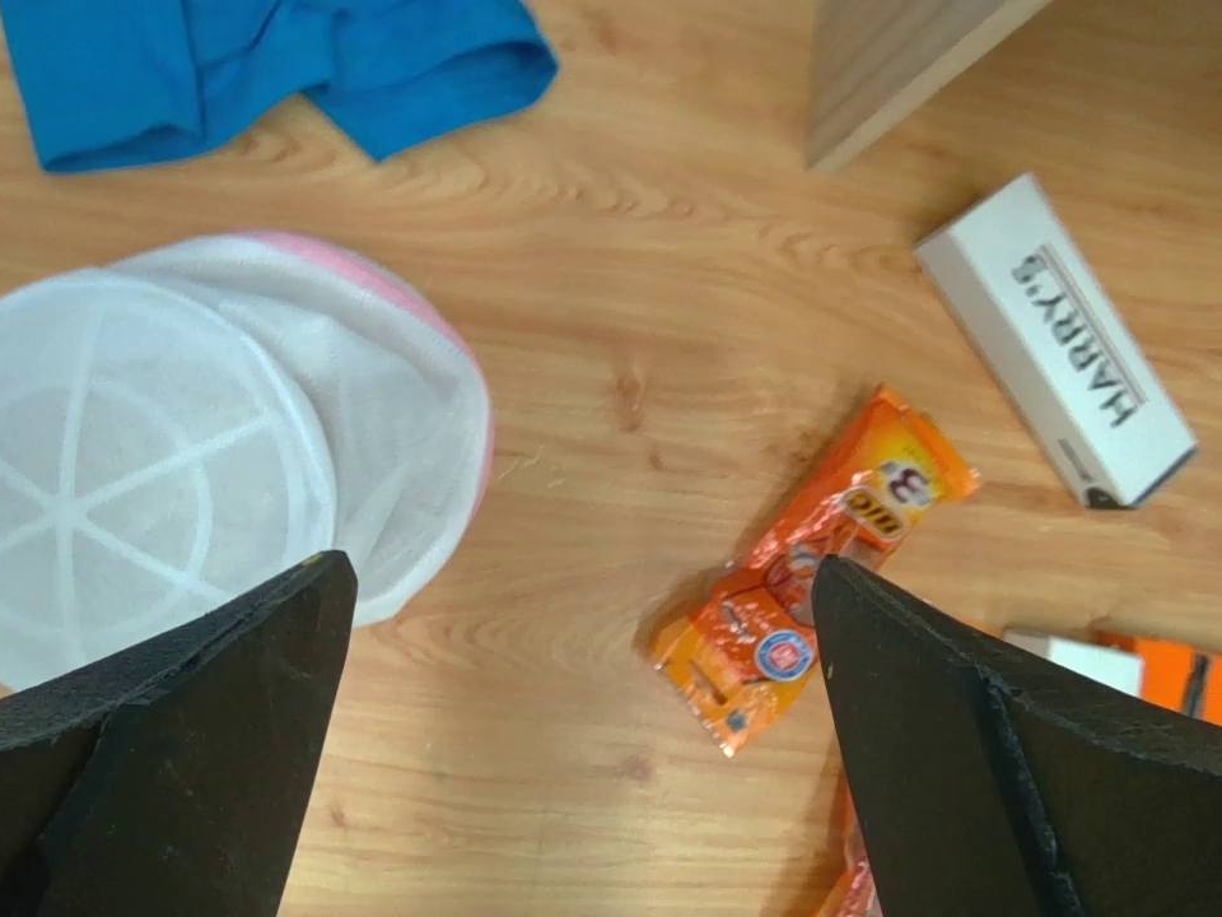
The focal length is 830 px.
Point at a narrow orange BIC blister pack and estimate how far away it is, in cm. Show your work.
Position in the image: (736, 647)
Edge pixels: (693, 705), (938, 429)
Size in pixels = √((938 - 693)² + (705 - 429)²) = 369 px
Actual size ≈ 17.5 cm
Distance = focal length × actual size / size in pixels = 830 × 17.5 / 369 = 39.4 cm
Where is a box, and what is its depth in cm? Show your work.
Position in the image: (1008, 269)
Edge pixels: (971, 210), (1147, 494)
Size in pixels = √((1147 - 971)² + (494 - 210)²) = 334 px
Actual size ≈ 16.7 cm
Distance = focal length × actual size / size in pixels = 830 × 16.7 / 334 = 41.5 cm
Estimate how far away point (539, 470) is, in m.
0.378
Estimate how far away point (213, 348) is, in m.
0.281
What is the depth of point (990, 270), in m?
0.400
